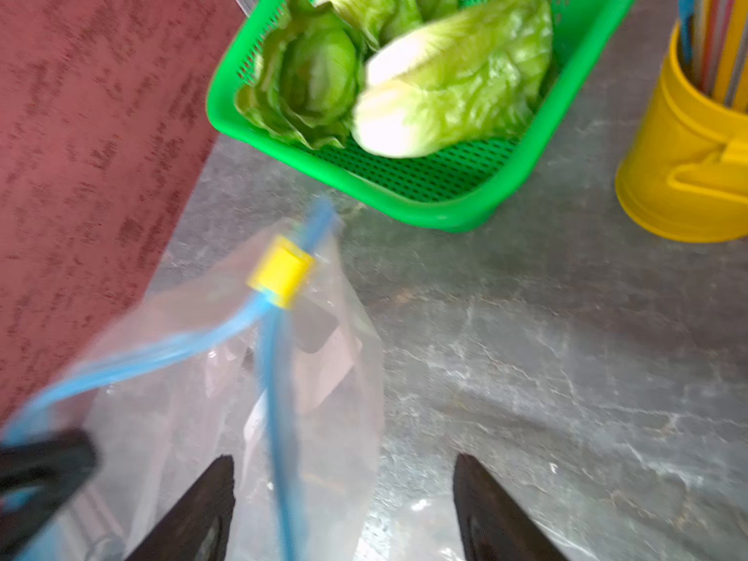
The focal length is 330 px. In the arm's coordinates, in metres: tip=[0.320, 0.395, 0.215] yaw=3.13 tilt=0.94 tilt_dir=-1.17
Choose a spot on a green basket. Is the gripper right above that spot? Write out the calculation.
Green basket: pixel (447, 185)
Going straight down, the gripper lands at: (463, 448)
Error right in the picture ≈ 0.014 m (measured in the arm's xy plane; from this camera angle, the point appears left of the landing spot)
Error up in the picture ≈ 0.217 m
Picture right, in the arm's axes = (cos(yaw), sin(yaw)) = (cos(3.13), sin(3.13)) = (-1.000, 0.012)
Picture up, in the arm's axes = (-sin(yaw), cos(yaw)) = (-0.012, -1.000)
Move = error right × picture right + error up × picture up = 0.014 × (-1.000, 0.012) + 0.217 × (-0.012, -1.000) = (-0.017, -0.217) m
Goal = tip + move = (0.320, 0.395) + (-0.017, -0.217) = (0.303, 0.178) m
Length of the move = √((-0.017)² + (-0.217)²) = 0.218 m
Lined up (within 0.02 m)? 0.218 ≥ 0.02, so no
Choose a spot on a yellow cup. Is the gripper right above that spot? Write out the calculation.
Yellow cup: pixel (716, 169)
Going straight down, the gripper lands at: (463, 448)
Error right in the picture ≈ 0.155 m
Error up in the picture ≈ 0.129 m
Picture right, in the arm's axes = (cos(yaw), sin(yaw)) = (cos(3.13), sin(3.13)) = (-1.000, 0.012)
Picture up, in the arm's axes = (-sin(yaw), cos(yaw)) = (-0.012, -1.000)
Move = error right × picture right + error up × picture up = 0.155 × (-1.000, 0.012) + 0.129 × (-0.012, -1.000) = (-0.157, -0.127) m
Goal = tip + move = (0.320, 0.395) + (-0.157, -0.127) = (0.163, 0.268) m
Length of the move = √((-0.157)² + (-0.127)²) = 0.202 m
Lined up (within 0.02 m)? 0.202 ≥ 0.02, so no
